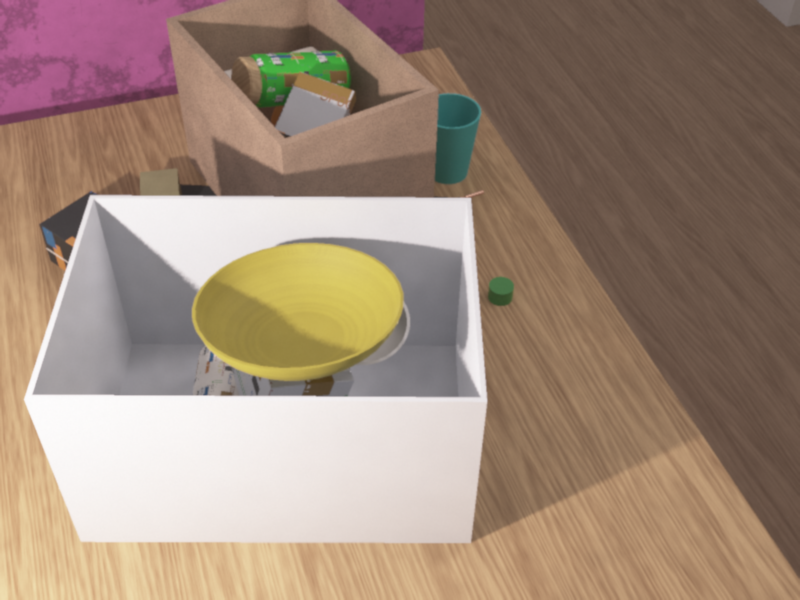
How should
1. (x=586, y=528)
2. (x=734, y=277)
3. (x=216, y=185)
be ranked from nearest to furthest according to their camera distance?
1. (x=586, y=528)
2. (x=216, y=185)
3. (x=734, y=277)

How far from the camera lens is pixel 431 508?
96.2cm

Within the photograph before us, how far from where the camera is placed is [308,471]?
0.92 m

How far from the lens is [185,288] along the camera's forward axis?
3.654ft

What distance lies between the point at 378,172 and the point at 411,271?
154mm

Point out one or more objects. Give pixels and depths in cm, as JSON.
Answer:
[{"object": "cylinder", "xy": [500, 291], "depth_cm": 122.0}, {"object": "cup", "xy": [455, 138], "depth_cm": 132.4}]

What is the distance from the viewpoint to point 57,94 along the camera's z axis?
5.195 ft

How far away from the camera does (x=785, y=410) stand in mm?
2140

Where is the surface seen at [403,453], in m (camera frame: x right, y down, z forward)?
(0.003, 0.134, 0.899)

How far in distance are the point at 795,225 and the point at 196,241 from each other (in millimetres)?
1906

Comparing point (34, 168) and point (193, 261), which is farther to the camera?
point (34, 168)

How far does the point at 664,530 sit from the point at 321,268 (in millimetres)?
429

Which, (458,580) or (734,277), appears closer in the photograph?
(458,580)

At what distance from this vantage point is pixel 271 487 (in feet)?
3.07

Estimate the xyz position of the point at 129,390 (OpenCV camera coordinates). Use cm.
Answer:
(-29.7, 9.9, 113.0)

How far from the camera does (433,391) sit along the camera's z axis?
3.721ft

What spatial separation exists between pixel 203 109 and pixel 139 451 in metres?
0.52

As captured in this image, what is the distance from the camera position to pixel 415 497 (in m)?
0.95
